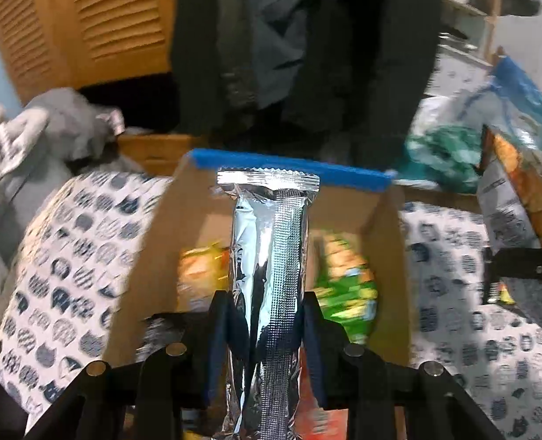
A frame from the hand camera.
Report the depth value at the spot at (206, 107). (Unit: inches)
Roughly 21.0 inches.

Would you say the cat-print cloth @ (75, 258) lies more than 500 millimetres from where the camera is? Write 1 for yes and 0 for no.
0

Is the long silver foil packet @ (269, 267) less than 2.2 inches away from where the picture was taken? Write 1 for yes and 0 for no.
0

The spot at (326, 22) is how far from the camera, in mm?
Maybe 408 millimetres.

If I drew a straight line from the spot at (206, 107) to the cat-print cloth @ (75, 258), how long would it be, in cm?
It's about 39.6 centimetres.

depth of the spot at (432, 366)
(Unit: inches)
The depth is 2.5 inches.

